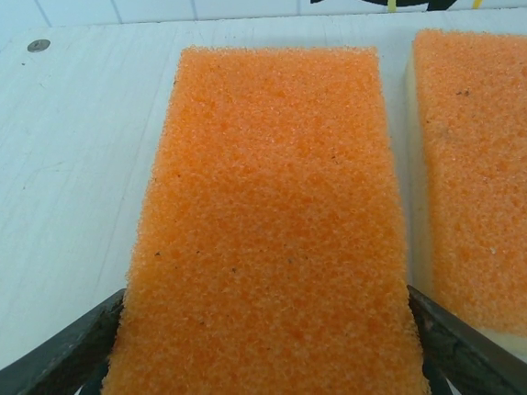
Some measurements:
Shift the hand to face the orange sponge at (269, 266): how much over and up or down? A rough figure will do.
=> 1 mm right; 17 mm up
